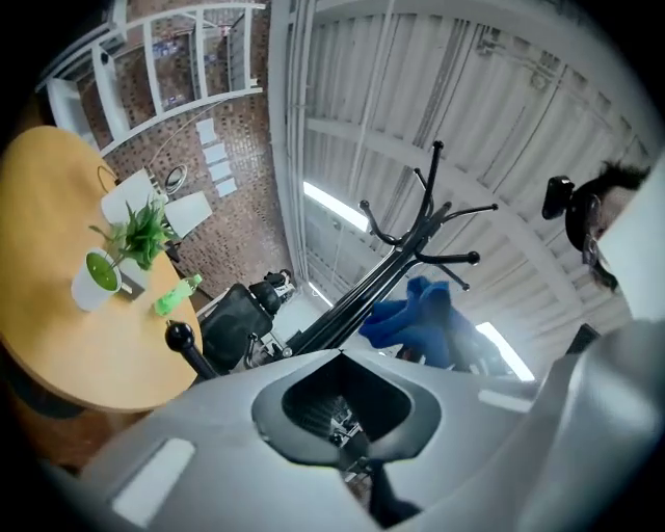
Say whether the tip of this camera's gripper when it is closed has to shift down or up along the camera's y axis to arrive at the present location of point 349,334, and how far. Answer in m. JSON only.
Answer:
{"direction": "down", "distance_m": 0.035}

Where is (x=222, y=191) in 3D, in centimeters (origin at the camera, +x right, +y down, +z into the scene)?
(-183.4, -126.7, 197.5)

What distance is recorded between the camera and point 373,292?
9.43 inches

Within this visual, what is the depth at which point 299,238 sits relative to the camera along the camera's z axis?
11.951 ft

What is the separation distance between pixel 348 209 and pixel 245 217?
6.876 ft

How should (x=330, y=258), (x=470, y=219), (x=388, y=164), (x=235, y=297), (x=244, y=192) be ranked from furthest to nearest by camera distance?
1. (x=330, y=258)
2. (x=244, y=192)
3. (x=388, y=164)
4. (x=470, y=219)
5. (x=235, y=297)

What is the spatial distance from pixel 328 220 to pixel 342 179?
90.2 centimetres

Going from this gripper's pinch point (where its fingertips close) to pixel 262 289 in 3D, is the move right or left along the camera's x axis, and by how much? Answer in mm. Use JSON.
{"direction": "left", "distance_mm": 707}

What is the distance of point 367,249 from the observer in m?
2.761

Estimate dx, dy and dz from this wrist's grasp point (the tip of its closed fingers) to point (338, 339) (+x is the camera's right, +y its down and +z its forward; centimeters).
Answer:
(-1.0, 3.8, 9.2)

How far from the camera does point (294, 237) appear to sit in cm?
388.6

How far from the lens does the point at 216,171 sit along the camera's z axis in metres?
1.698

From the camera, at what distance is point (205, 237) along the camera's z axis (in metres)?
2.224

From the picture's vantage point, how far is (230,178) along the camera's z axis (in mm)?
1920

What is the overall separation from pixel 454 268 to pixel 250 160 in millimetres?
3372

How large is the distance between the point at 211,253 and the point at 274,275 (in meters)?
1.717

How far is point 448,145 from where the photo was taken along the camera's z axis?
1097 millimetres

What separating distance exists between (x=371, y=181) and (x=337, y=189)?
0.739 metres

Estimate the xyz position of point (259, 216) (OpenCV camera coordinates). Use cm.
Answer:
(-160.7, -111.2, 284.7)

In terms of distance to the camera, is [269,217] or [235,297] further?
[269,217]

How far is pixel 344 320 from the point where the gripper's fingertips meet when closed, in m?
0.100

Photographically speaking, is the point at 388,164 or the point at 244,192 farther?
the point at 244,192

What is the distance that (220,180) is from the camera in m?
1.832

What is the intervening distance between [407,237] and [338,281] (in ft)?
11.712

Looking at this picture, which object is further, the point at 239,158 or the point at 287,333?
the point at 287,333

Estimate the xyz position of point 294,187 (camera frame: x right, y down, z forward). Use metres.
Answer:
(-0.801, -1.513, 2.547)

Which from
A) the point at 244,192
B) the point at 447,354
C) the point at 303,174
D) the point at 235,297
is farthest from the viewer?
the point at 303,174
